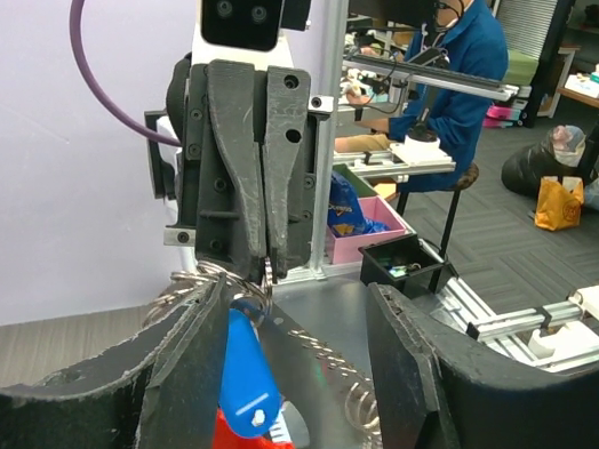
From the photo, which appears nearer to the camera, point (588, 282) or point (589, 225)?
point (588, 282)

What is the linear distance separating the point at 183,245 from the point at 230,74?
0.089m

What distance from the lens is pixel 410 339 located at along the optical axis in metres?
0.093

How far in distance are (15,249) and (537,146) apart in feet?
10.759

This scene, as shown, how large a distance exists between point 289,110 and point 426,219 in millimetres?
2760

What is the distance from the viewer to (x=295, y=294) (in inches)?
35.11

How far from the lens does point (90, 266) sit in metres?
0.808

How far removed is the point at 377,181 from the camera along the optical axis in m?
1.501

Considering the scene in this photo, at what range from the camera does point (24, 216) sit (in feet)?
2.403

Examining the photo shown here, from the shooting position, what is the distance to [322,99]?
0.251 meters

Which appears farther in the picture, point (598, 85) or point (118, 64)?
point (598, 85)

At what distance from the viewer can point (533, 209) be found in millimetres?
3127

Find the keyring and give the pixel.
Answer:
(266, 290)

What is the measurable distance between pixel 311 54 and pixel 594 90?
2470 mm

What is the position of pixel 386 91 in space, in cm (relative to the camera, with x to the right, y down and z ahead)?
(19.4, -29.3, 99.5)

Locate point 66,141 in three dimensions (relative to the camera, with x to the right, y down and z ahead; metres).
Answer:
(-0.359, -0.129, 0.701)

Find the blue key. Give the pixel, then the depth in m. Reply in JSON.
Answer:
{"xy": [246, 374], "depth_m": 0.152}

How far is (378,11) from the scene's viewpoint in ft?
2.771

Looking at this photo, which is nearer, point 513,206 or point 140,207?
point 140,207
